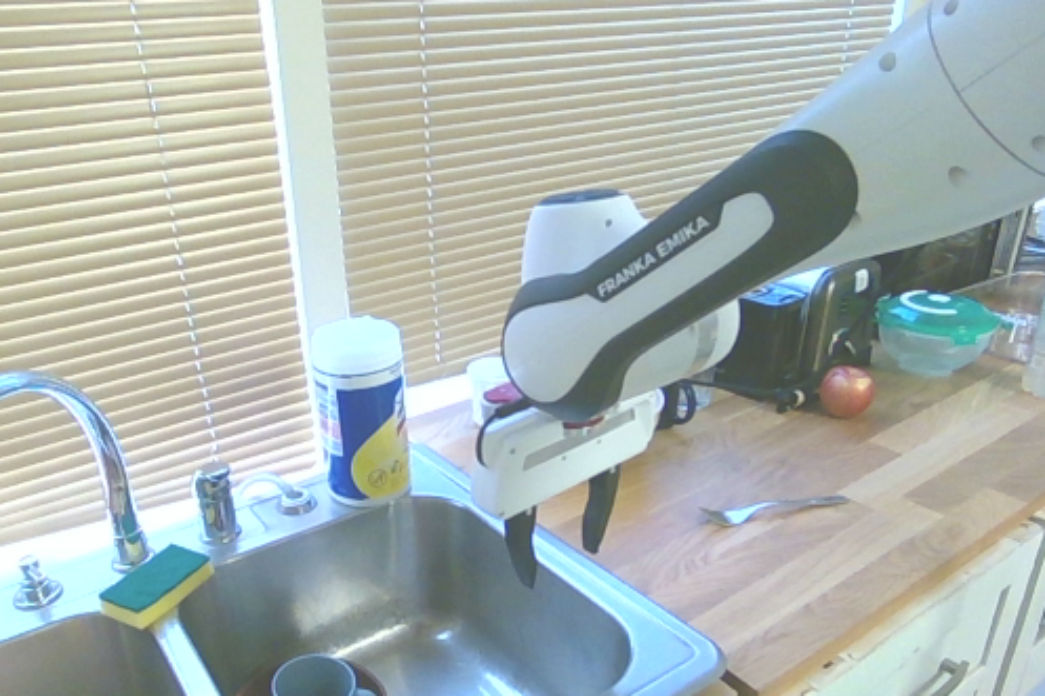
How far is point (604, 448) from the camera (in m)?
0.745
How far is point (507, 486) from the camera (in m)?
0.687
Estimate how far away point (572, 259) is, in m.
0.631
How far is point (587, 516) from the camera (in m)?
0.804
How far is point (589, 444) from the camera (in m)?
0.732
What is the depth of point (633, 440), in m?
0.767
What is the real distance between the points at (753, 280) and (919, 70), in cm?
11.9
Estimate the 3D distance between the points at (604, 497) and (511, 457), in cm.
15.1
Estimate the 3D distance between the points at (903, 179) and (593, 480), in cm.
43.6
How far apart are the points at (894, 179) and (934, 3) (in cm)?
9.2
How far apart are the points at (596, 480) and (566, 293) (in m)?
0.305
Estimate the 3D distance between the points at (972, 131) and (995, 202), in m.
0.044
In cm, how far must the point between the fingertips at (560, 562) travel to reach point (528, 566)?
5.8
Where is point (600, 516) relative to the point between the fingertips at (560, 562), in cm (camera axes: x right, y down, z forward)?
3.7, -4.5, -0.4
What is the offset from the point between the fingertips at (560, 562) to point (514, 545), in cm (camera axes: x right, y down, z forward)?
-4.9, -2.4, -3.9
